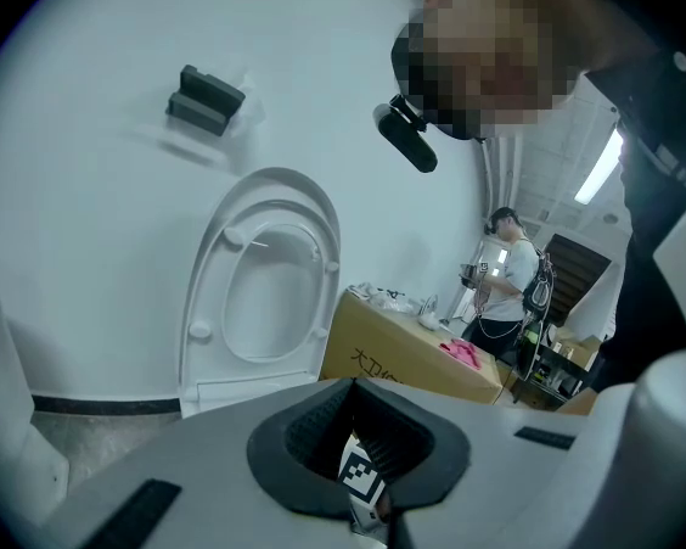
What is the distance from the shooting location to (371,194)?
856 millimetres

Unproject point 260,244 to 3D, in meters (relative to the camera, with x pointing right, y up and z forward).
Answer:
(-0.185, 0.069, 0.395)

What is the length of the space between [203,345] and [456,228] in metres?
2.150

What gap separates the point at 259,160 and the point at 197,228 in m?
0.273

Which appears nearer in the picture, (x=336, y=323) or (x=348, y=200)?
(x=348, y=200)

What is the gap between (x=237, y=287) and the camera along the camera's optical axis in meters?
0.388

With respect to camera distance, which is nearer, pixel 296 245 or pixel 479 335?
pixel 296 245

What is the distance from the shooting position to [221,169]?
17.08 inches

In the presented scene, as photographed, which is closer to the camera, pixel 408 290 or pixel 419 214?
pixel 419 214

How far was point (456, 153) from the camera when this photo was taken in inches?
50.45

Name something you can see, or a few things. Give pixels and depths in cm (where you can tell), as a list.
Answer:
- raised toilet seat (265, 293): 43.9 cm
- person (509, 281)

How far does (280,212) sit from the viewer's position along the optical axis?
0.377 meters

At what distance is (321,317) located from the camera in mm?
500

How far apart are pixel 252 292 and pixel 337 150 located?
61.0 cm

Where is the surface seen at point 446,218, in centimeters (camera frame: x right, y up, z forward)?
(93.9, 51.9, 149.6)

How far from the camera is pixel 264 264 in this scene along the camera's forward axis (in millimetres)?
421

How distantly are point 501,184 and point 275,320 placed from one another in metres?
3.235

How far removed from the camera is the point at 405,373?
66.6cm
